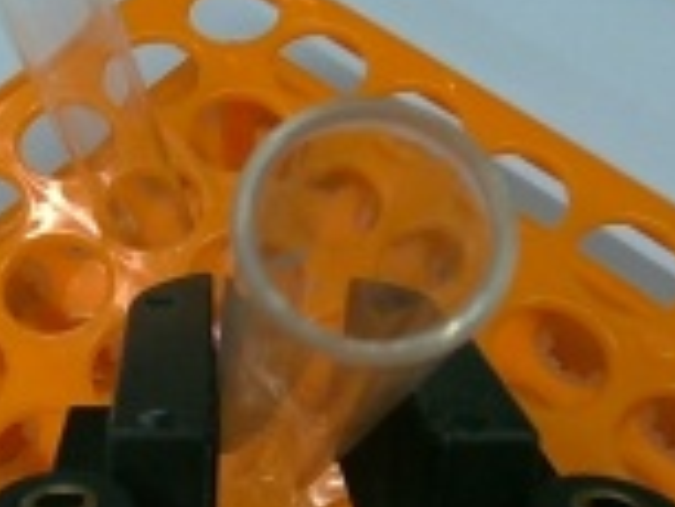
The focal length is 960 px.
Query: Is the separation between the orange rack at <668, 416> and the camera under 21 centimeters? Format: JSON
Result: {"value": true}
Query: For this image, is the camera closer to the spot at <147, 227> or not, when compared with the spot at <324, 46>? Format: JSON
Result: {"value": true}
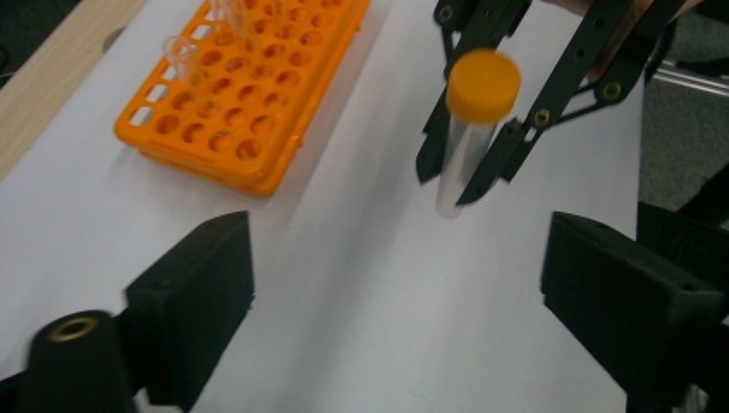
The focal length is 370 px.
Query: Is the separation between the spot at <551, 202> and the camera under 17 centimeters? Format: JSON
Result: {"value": false}
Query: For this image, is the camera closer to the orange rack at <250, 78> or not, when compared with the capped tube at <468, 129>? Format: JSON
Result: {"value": false}
